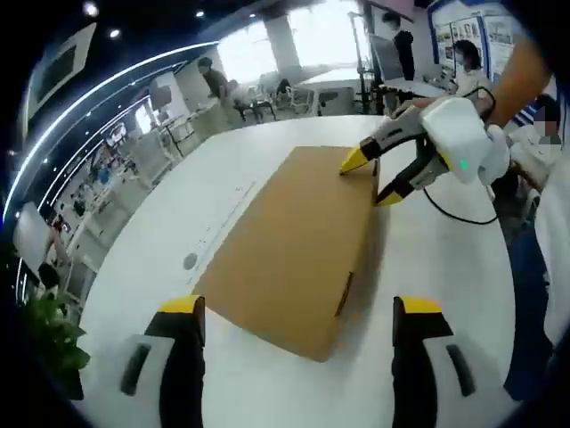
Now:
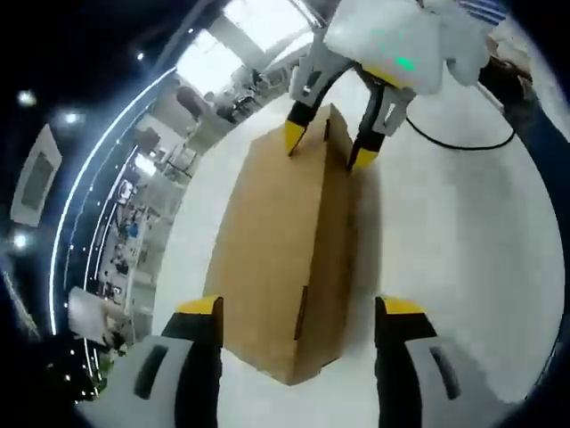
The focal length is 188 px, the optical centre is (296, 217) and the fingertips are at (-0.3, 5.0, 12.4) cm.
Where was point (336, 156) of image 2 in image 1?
[375, 190]
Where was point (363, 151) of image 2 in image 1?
[395, 194]
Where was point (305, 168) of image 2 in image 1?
[357, 190]
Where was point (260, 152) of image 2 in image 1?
[304, 158]
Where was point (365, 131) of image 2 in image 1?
[401, 180]
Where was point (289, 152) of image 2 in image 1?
[343, 172]
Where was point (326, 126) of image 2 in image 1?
[375, 165]
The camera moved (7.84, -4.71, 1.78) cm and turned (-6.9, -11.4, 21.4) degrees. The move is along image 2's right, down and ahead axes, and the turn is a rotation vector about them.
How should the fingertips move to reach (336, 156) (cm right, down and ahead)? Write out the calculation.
In image 1: (375, 190)
Lens distortion: small
With the camera's turn undone = (375, 190) rotated by (6.9, 11.4, -21.4) degrees = (404, 124)
Shift in x = 404 − 336 = 68 px
Pixels from centre = 404 − 296 = 108 px
Depth = (focal length × move right − pixels from centre × move ahead) / shift = (188 × 7.84 − 108 × 1.78) / 68 = (1473.92 − 192.24) / 68 = 1281.68 / 68 = 18.8 cm
Right of the camera ≈ 4.2 cm
Down from the camera ≈ -6.4 cm
From the fingertips = (right, down, depth) − fingertips = (4.2, -6.4, 18.8) − (-0.3, 5.0, 12.4) = (4.5, -11.4, 6.4) cm
Between the fingers? no
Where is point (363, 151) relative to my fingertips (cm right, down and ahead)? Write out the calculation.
In image 1: (395, 194)
Lens distortion: too large to triangulate
Depth ≈ 17.3 cm
Right of the camera ≈ 6.8 cm
Down from the camera ≈ -6.7 cm
From the fingertips = (right, down, depth) − fingertips = (6.8, -6.7, 17.3) − (-0.3, 5.0, 12.4) = (7.1, -11.7, 4.9) cm
Between the fingers? no
